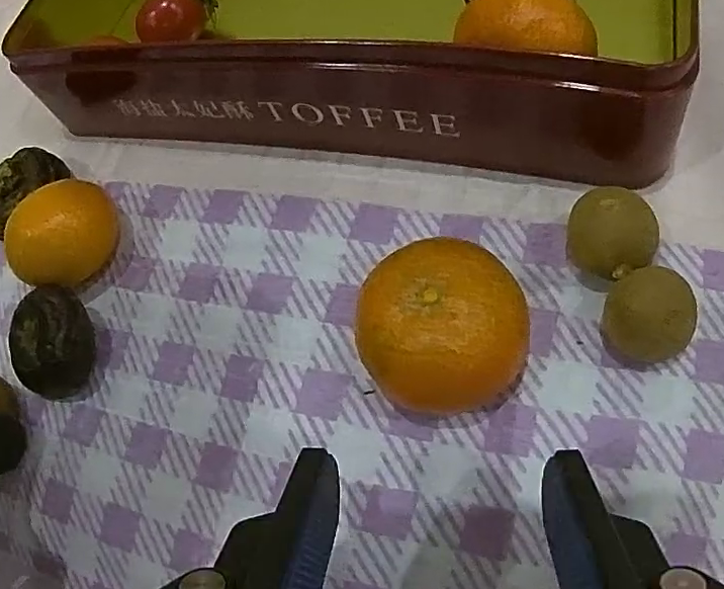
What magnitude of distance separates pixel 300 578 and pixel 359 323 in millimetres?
72

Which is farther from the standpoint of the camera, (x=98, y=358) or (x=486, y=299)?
(x=98, y=358)

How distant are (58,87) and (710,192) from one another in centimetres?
22.3

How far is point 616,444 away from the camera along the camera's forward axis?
0.466ft

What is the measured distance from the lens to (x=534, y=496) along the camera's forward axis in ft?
0.470

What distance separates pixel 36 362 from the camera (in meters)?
0.174

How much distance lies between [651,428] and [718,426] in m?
0.018

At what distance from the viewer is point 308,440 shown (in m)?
0.164

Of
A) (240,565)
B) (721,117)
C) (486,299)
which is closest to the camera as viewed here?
(240,565)

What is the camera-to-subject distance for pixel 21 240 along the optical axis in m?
0.182

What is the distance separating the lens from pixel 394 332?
0.455 feet

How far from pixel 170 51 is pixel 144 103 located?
3.5 cm

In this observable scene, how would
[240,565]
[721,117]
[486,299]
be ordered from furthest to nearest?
[721,117], [486,299], [240,565]

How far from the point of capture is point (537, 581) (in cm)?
13.5

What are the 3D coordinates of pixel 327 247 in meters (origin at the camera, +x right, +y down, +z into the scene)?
(-0.010, -0.014, 0.185)

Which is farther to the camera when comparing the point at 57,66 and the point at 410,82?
the point at 57,66

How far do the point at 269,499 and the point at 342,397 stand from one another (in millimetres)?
34

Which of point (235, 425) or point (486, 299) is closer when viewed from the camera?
point (486, 299)

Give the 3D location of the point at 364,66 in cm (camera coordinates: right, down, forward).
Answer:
(0.0, -5.8, 15.2)

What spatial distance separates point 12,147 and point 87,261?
10.7 centimetres

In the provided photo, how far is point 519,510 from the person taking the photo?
143mm

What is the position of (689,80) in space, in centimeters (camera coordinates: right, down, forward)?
(7.7, -5.2, 12.9)

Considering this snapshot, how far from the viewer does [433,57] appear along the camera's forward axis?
0.143 metres
